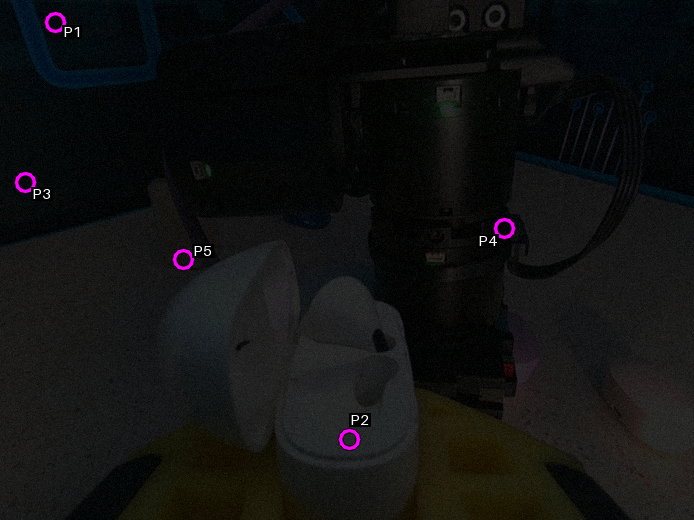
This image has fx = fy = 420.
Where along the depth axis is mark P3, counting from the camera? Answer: The camera is 46.5 cm from mark P3.
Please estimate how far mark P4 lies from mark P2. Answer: 12.8 cm
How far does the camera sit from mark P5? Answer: The camera is 40.2 cm from mark P5.
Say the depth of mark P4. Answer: It's about 16.2 cm away.
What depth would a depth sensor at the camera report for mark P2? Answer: The camera is 5.5 cm from mark P2.
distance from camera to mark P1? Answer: 43.0 cm.
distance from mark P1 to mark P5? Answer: They're about 28.4 cm apart.
